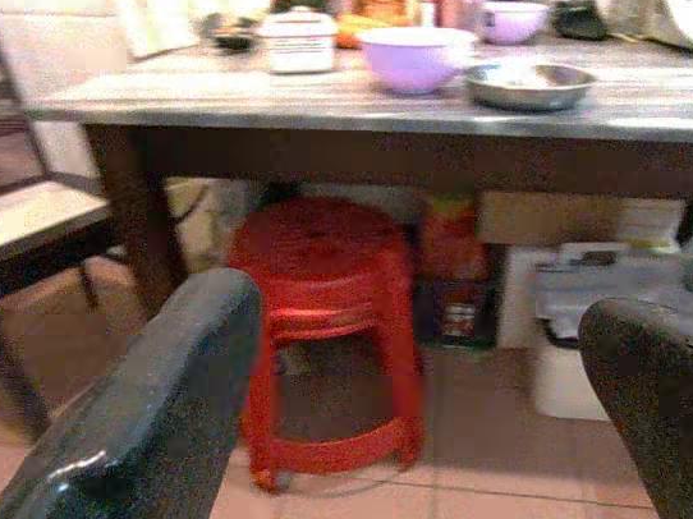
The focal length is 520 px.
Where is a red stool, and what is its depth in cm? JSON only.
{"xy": [326, 313], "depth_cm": 78.0}
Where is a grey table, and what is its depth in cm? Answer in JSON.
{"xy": [368, 101], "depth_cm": 60.8}
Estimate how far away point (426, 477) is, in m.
0.990
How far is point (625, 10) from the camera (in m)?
1.024
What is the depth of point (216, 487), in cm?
8.2
